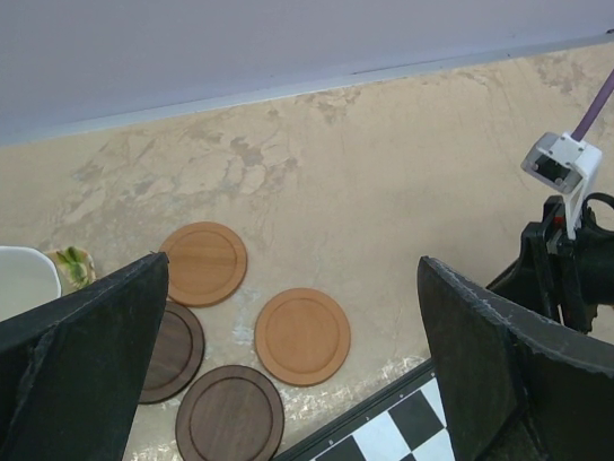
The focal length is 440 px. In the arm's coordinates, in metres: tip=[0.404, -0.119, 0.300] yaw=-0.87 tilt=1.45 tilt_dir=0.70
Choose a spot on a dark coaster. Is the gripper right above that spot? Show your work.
Dark coaster: pixel (230, 418)
Where the gripper would land: (280, 405)
Gap right in the picture ~ -0.041 m
Gap up in the picture ~ -0.011 m
Picture right, in the arm's axes = (cos(yaw), sin(yaw)) = (cos(-0.87), sin(-0.87)) = (0.645, -0.764)
Picture up, in the arm's axes = (-sin(yaw), cos(yaw)) = (0.764, 0.645)
Move = gap right * picture right + gap up * picture up = -0.041 * (0.645, -0.764) + (-0.011) * (0.764, 0.645) = (-0.035, 0.024) m
New position = tip + move = (0.404, -0.119) + (-0.035, 0.024) = (0.369, -0.095) m
Length of the move = sqrt((-0.035)**2 + 0.024**2) = 0.042 m
Lined up (within 0.02 m)? 0.042 >= 0.02, so no
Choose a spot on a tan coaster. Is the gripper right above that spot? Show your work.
Tan coaster: pixel (303, 328)
Where the gripper would land: (280, 405)
Gap right in the picture ~ 0.018 m
Gap up in the picture ~ 0.067 m
Picture right, in the arm's axes = (cos(yaw), sin(yaw)) = (cos(-0.87), sin(-0.87)) = (0.645, -0.764)
Picture up, in the arm's axes = (-sin(yaw), cos(yaw)) = (0.764, 0.645)
Move = gap right * picture right + gap up * picture up = 0.018 * (0.645, -0.764) + 0.067 * (0.764, 0.645) = (0.063, 0.029) m
New position = tip + move = (0.404, -0.119) + (0.063, 0.029) = (0.467, -0.090) m
Length of the move = sqrt(0.063**2 + 0.029**2) = 0.069 m
Lined up (within 0.02 m)? 0.069 >= 0.02, so no
